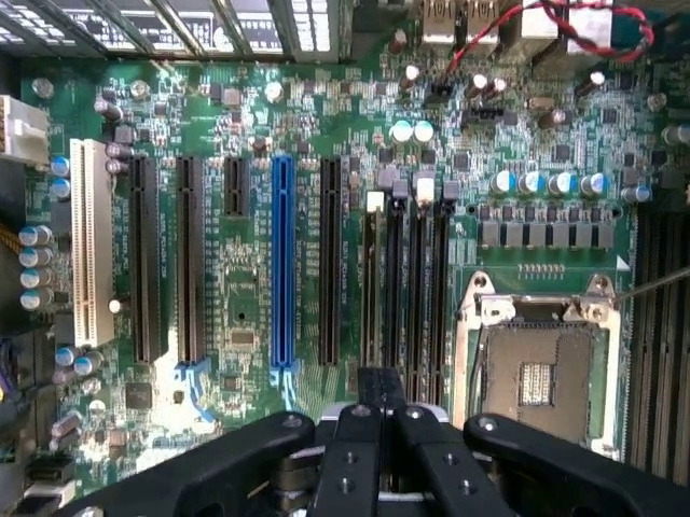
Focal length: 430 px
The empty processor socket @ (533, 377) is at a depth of 19.6 cm.
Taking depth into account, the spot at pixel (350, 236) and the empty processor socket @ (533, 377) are 10.7 cm apart.
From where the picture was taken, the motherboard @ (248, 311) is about 19.4 cm away.
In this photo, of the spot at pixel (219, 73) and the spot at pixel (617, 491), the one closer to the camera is the spot at pixel (617, 491).
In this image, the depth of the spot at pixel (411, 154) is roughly 19.0 cm.
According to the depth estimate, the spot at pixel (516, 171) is 19.2 cm from the camera.
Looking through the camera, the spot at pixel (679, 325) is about 19.7 cm away.
